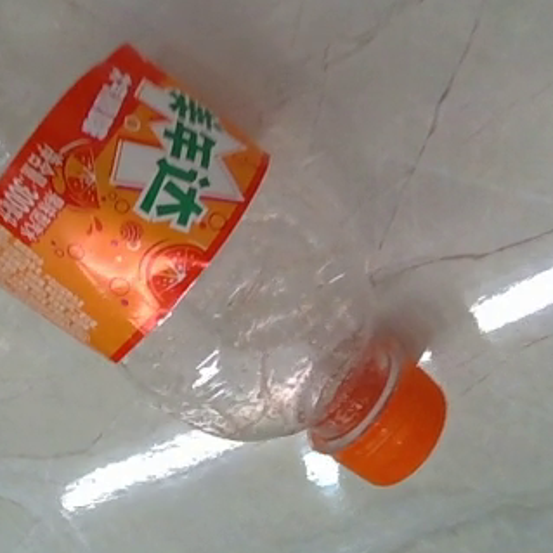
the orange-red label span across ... 0.041 m
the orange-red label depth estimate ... 0.131 m
